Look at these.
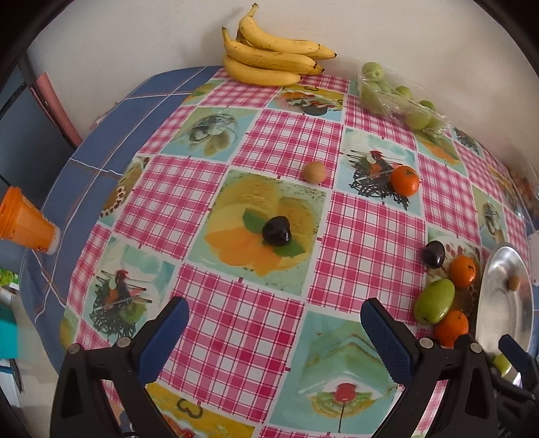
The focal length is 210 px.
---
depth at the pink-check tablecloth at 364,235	19.6 cm
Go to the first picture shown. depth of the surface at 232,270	18.6 cm
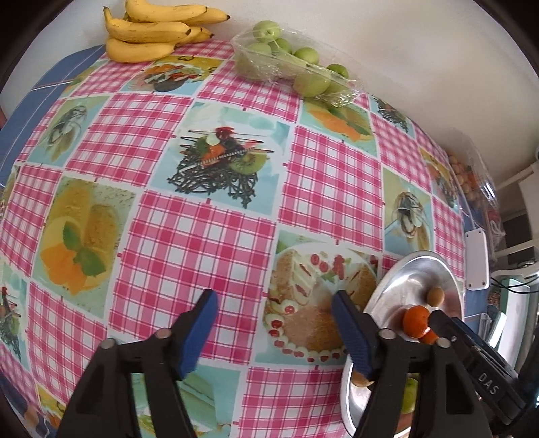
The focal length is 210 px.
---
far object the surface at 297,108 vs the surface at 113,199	The surface at 297,108
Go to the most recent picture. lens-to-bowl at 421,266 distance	19.5 cm
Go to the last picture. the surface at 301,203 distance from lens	19.2 cm
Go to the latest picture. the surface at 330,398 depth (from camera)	15.1 cm
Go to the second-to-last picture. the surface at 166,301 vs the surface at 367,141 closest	The surface at 166,301
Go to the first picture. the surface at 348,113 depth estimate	27.2 cm
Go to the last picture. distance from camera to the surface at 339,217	19.9 cm
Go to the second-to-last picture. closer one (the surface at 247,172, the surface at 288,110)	The surface at 247,172
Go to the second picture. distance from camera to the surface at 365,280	19.0 cm
